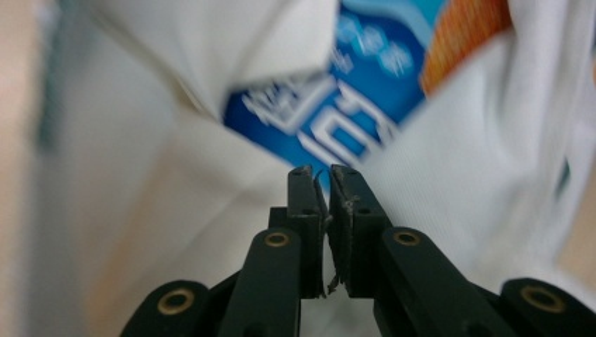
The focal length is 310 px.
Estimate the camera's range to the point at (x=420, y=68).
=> approximately 14.7 cm
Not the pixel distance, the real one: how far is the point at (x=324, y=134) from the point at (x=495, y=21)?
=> approximately 10.6 cm
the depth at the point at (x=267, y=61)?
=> approximately 15.4 cm
